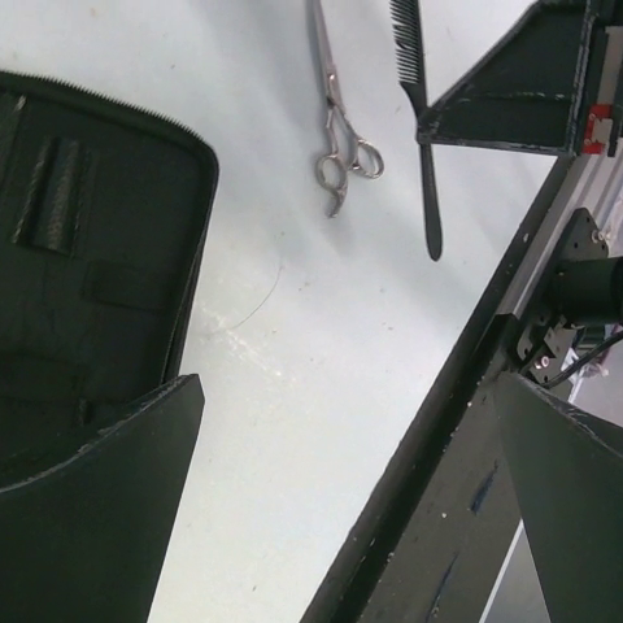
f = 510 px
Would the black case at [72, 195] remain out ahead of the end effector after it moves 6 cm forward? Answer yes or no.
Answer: yes
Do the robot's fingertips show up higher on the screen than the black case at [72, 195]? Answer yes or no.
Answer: No.
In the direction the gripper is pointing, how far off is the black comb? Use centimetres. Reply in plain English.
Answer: Approx. 18.0 cm.
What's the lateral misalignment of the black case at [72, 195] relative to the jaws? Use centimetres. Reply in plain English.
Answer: Should be 13.1 cm left.
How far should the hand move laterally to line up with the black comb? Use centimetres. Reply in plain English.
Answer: Estimate: 3.1 cm right.
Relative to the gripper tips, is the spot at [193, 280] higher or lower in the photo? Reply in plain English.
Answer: The spot at [193, 280] is higher in the photo.
